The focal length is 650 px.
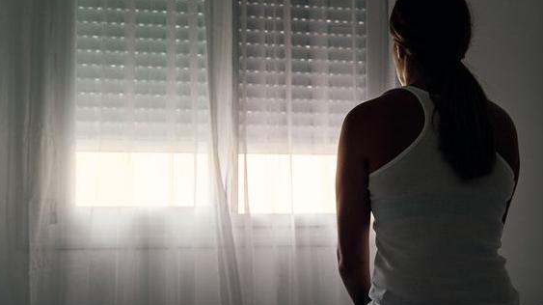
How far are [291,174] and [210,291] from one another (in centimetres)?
51

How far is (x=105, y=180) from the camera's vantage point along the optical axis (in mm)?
2294

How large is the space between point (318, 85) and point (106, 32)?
79cm

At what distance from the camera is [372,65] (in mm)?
2513

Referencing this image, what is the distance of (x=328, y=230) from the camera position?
244 cm

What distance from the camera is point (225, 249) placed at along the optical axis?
2.31 meters

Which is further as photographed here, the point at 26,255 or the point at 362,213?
the point at 26,255

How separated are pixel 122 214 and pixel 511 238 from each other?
1.54 meters

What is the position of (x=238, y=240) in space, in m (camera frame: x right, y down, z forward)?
(-0.12, 0.32, 2.35)

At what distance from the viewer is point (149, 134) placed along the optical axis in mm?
2335

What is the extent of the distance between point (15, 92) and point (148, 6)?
55 cm

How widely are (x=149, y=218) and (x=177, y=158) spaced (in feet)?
0.77

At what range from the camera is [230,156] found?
2351 mm

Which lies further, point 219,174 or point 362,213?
point 219,174

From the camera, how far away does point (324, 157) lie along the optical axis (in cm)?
245

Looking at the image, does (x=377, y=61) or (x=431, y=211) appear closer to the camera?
(x=431, y=211)

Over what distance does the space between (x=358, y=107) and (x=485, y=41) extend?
68.5 inches

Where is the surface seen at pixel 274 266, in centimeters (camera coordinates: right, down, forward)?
(1, 42, 239)

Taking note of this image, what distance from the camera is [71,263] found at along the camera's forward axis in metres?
2.28

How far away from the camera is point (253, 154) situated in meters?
2.40

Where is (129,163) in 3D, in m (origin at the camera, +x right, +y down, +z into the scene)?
(-0.50, 0.04, 2.30)
